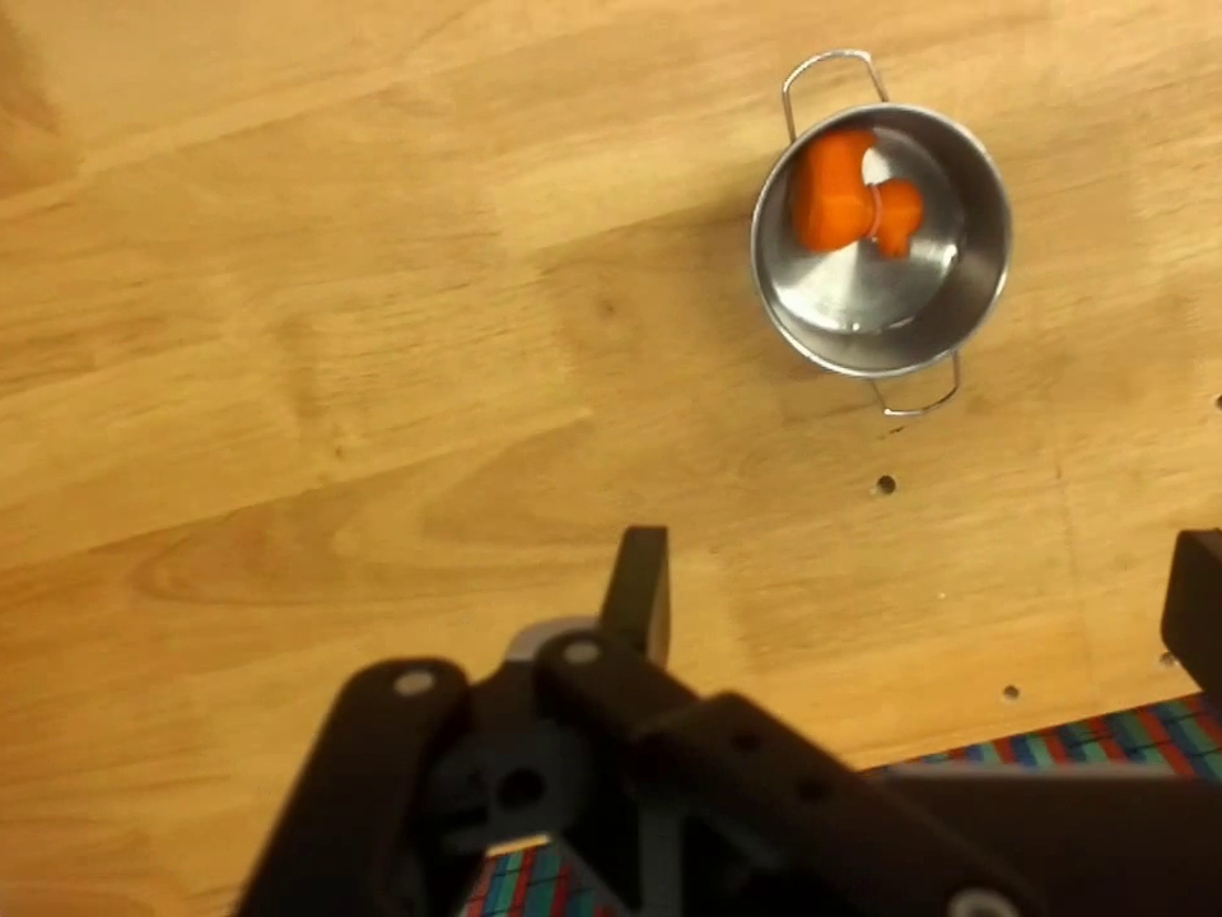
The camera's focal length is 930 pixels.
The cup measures 10.4 cm across.
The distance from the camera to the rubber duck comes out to 35.3 cm.
